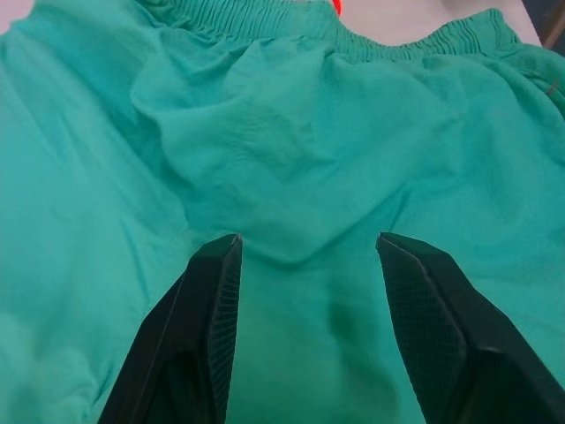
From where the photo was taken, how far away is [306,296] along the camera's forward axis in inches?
5.24

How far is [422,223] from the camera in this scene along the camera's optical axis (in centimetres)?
15.0

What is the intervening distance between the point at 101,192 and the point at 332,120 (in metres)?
0.11

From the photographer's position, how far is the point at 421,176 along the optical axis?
0.520ft

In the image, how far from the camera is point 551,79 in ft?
0.60

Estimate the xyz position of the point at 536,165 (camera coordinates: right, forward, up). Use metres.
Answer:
(0.122, 0.165, 0.023)

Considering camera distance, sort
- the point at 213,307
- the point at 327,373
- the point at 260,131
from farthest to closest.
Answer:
the point at 260,131
the point at 327,373
the point at 213,307

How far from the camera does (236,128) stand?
0.499 feet

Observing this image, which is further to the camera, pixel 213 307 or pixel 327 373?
pixel 327 373

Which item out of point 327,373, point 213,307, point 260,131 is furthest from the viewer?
point 260,131

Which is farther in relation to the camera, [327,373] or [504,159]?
[504,159]

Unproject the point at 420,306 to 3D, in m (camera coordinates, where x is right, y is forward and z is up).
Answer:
(0.030, 0.075, -0.020)

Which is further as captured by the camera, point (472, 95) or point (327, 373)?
point (472, 95)

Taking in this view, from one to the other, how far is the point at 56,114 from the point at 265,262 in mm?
125

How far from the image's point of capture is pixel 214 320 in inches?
2.64

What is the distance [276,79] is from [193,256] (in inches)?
4.38

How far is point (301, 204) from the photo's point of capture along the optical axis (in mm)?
146

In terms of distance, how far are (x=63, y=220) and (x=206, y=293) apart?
0.11 metres

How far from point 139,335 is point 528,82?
223 millimetres

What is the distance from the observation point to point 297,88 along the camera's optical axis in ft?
0.52

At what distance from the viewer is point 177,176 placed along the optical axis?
15.1cm

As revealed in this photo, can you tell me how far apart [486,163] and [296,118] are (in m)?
0.09

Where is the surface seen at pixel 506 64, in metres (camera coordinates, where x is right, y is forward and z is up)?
(0.126, 0.193, 0.084)
